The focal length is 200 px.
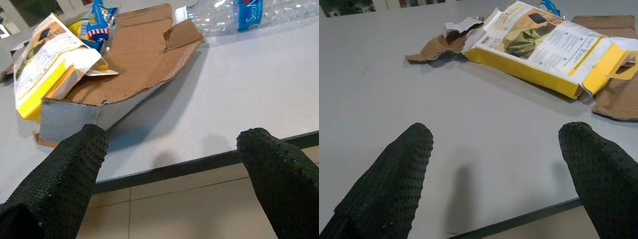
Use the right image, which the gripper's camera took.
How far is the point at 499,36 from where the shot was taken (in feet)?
0.912

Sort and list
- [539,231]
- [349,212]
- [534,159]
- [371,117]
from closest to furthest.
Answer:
[349,212] → [539,231] → [534,159] → [371,117]

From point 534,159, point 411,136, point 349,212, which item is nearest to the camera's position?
point 349,212

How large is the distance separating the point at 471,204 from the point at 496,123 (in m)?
0.084

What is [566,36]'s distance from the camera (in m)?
0.248

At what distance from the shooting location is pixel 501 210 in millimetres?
137

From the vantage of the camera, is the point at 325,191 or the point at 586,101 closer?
the point at 325,191

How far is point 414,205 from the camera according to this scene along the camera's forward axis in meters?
0.072

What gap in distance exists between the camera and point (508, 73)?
26.6 cm

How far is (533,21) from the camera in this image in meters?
0.271

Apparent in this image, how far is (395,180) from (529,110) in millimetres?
173

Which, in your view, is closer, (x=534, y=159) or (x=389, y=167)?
(x=389, y=167)

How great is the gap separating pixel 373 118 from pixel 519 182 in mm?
165

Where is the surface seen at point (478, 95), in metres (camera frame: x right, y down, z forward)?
(-0.002, -0.027, 0.237)

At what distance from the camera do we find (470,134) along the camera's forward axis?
0.190 metres

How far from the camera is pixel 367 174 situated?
63mm

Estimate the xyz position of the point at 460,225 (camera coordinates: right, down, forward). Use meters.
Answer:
(-0.013, 0.069, 0.131)

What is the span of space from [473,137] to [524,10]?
21.2 centimetres

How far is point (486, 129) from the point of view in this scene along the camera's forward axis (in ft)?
0.639

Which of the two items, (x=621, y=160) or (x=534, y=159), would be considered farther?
(x=534, y=159)

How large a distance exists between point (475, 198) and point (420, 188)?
0.241 feet

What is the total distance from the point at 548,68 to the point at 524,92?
0.123ft

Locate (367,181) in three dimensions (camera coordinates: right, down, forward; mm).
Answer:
(-34, 19, 60)
